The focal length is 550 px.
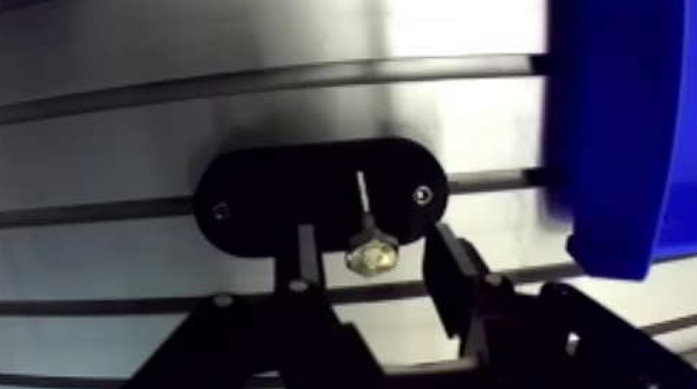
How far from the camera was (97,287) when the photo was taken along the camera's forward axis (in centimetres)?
23.5

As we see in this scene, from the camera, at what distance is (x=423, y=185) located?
220 mm

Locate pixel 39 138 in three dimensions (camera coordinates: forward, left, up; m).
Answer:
(0.207, 0.133, 0.025)

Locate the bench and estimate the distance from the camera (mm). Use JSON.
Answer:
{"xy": [246, 105], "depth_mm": 212}

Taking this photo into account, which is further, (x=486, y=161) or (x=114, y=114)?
(x=486, y=161)

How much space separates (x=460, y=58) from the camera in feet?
0.718

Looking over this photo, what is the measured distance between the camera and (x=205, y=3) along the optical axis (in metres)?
0.195

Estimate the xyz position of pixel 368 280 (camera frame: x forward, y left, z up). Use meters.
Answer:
(0.248, -0.009, -0.039)

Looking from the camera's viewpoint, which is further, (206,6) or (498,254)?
(498,254)

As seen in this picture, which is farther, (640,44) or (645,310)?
(645,310)

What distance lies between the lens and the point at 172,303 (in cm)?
24.7

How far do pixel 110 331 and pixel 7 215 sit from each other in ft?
0.253

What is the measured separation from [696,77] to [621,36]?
0.275 ft

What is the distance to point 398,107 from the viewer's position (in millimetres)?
218

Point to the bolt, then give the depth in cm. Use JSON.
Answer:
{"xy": [371, 260], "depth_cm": 18.3}

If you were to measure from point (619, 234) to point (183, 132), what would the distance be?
176 millimetres

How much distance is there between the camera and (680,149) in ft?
0.766

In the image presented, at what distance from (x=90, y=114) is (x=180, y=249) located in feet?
0.234

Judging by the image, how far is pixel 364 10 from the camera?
20.2cm

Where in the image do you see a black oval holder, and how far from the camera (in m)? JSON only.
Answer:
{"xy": [260, 190], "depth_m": 0.215}
